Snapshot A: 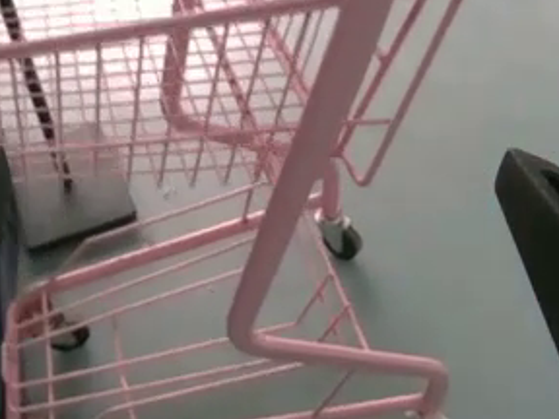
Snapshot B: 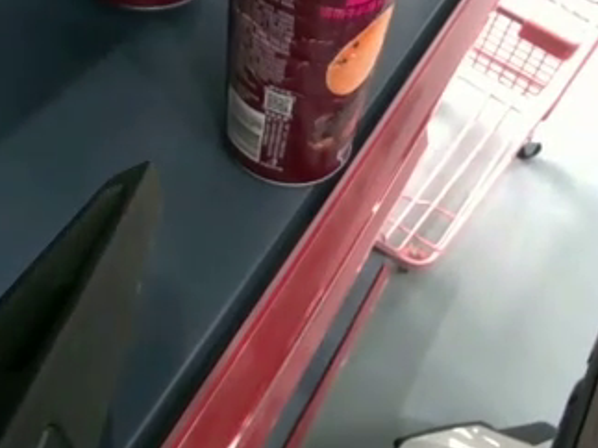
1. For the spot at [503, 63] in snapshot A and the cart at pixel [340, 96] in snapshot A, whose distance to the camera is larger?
It would be the spot at [503, 63] in snapshot A.
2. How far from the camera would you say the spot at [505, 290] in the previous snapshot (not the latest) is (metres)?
I'd estimate 1.21 m.
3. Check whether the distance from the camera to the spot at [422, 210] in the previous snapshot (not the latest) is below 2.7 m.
yes
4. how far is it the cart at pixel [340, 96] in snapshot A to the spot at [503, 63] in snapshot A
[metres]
1.34 m or so.
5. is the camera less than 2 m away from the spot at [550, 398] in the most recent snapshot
yes
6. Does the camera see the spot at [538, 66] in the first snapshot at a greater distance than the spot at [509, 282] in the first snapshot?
yes
